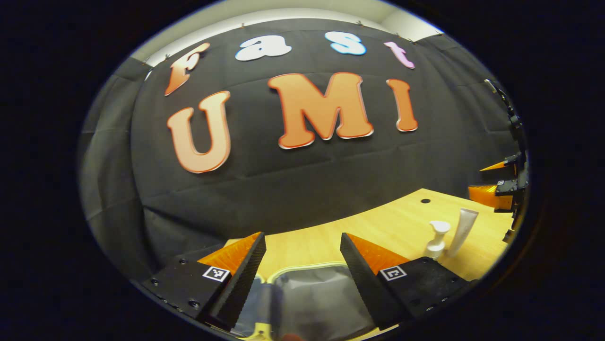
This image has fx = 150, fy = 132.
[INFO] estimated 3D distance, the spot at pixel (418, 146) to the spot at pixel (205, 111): 41.8 in
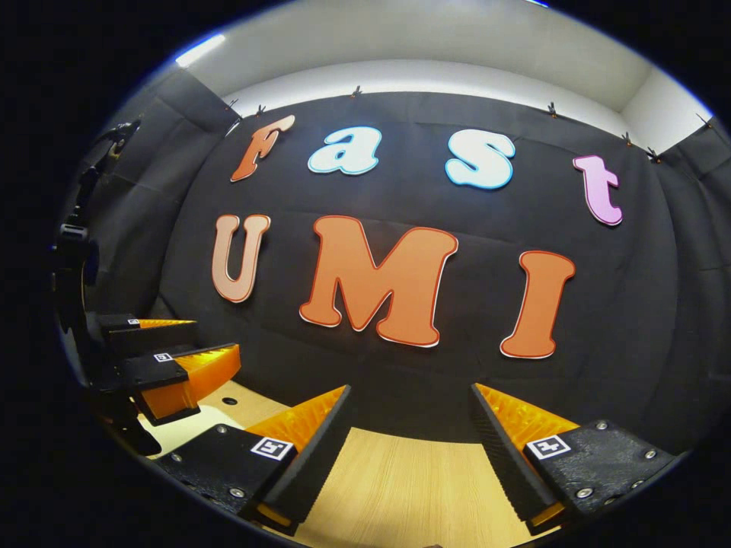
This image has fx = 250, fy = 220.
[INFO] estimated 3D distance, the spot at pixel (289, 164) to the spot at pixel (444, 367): 31.9 in
